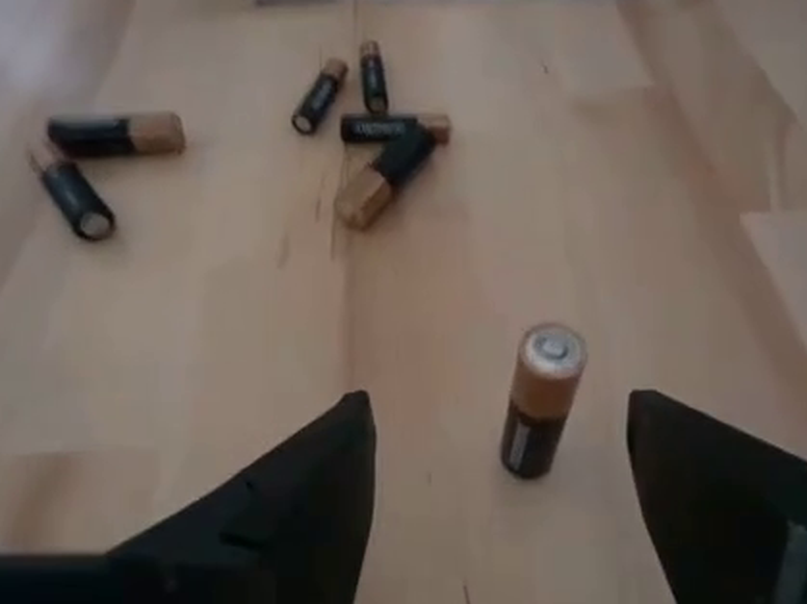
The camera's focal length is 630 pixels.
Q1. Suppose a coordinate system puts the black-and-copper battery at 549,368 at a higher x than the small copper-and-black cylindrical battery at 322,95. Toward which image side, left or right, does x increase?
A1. right

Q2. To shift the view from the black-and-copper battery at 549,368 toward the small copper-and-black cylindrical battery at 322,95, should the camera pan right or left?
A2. left

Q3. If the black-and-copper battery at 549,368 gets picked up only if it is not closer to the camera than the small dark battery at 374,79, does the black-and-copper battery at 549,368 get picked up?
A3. no

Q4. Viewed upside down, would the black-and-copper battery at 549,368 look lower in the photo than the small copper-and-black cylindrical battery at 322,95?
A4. no

